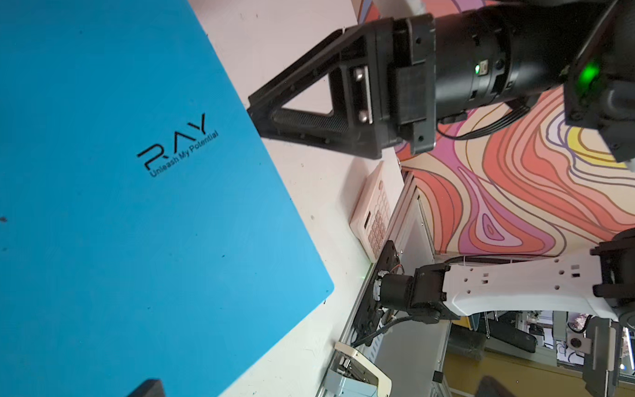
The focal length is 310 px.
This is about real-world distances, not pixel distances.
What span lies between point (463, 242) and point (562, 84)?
2.293 ft

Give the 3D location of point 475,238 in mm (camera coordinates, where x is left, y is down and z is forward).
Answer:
(-415, 102, 817)

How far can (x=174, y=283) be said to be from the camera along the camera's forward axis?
0.149 metres

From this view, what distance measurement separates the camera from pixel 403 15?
18.5 cm

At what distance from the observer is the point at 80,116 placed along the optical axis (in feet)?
0.429

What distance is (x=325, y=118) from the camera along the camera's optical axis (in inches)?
7.82

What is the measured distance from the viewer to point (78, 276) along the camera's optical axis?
0.128 metres

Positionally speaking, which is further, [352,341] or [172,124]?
[352,341]

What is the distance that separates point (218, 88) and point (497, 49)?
0.163 m

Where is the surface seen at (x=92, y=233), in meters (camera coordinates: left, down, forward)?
(0.097, 0.014, 0.132)

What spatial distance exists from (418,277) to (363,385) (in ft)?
0.603

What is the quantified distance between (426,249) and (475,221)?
0.137 metres

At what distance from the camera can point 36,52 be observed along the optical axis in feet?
0.404

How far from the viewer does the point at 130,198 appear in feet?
0.460

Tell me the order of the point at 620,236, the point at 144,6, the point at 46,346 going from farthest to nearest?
1. the point at 620,236
2. the point at 144,6
3. the point at 46,346

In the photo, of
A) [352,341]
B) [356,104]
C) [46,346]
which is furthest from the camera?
[352,341]

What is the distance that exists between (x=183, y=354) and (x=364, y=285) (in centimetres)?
44.0

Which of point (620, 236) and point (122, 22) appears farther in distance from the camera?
point (620, 236)

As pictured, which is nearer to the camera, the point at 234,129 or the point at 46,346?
the point at 46,346

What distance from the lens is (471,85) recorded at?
7.70 inches

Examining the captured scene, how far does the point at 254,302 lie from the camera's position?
0.171 meters

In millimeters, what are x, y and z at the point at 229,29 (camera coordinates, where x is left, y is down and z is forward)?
(94, -166, 341)

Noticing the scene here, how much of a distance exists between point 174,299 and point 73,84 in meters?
0.096
